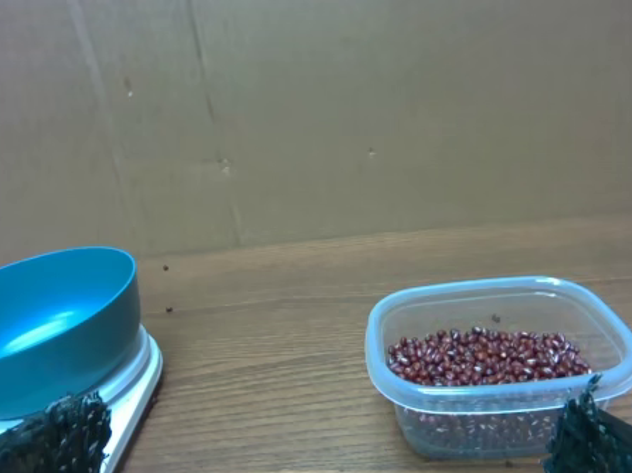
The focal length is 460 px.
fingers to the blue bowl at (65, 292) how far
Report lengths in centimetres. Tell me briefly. My estimate: 41.1 centimeters.
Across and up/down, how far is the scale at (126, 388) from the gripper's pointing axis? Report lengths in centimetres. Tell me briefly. Shift 16.3 centimeters left and 17.2 centimeters down.
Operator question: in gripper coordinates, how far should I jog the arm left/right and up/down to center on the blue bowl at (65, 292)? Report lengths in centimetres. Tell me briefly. Shift 25.0 centimeters left and 13.7 centimeters down.
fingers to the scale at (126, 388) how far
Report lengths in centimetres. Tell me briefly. My estimate: 31.5 centimeters.
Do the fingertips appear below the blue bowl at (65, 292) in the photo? Yes.
